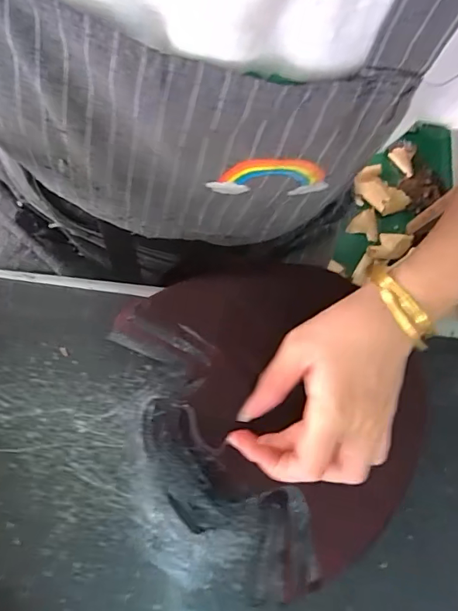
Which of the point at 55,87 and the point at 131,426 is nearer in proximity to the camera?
the point at 55,87

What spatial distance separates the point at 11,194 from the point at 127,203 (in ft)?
0.744

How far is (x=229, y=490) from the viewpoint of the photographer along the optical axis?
0.302 meters

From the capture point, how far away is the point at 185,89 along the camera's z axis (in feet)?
0.641

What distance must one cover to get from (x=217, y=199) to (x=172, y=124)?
0.231 ft

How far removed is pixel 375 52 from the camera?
0.196 metres

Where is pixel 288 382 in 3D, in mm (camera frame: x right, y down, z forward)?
(36, 47, 287)

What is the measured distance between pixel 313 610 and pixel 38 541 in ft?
0.621

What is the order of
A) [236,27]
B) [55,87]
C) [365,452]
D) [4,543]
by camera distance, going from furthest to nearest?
[4,543] > [365,452] > [55,87] > [236,27]

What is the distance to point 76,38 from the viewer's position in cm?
18.6

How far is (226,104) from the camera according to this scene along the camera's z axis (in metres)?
0.201

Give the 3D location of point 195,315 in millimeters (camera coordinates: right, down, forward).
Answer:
(-23, 7, 313)

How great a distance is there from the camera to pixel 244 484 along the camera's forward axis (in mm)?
300

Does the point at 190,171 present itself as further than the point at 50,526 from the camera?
No

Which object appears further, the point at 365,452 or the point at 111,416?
the point at 111,416

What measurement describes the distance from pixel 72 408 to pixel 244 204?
0.625ft

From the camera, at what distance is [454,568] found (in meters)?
0.322

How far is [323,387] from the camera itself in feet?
0.863

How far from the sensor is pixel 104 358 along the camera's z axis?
342 millimetres

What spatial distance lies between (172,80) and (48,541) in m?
0.300

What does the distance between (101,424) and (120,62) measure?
0.239 meters

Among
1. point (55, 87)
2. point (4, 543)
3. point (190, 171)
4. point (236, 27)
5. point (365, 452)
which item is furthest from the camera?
point (4, 543)

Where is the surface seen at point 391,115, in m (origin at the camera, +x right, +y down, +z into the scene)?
(0.077, -0.090, 0.220)
